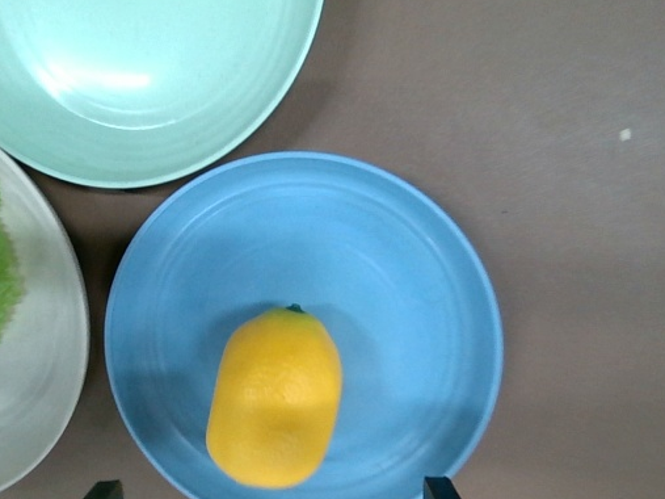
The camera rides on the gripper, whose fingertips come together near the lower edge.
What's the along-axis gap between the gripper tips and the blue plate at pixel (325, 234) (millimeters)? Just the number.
98
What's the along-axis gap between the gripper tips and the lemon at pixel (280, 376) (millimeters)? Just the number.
57
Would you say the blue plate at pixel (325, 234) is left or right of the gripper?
right
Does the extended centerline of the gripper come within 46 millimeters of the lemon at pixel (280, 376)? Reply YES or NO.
YES
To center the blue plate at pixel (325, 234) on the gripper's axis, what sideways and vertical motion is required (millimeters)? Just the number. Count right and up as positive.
21, 83
